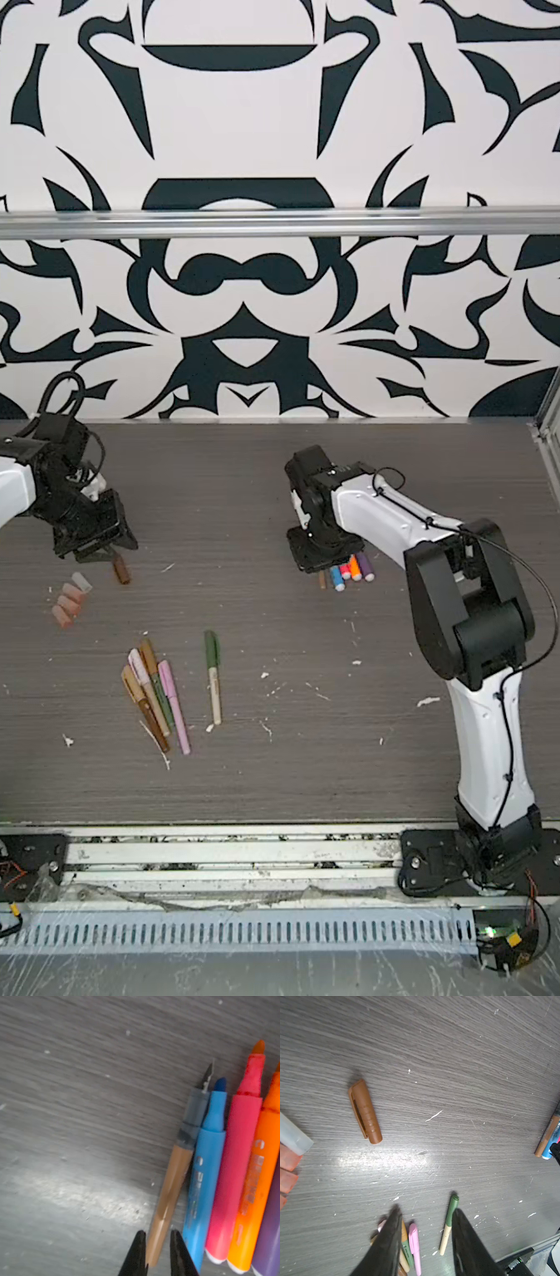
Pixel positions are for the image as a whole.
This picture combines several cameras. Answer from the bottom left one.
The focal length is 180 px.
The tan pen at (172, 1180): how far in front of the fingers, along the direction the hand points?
2.2 centimeters.
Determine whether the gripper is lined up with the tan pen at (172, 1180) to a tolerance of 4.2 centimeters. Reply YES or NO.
YES.
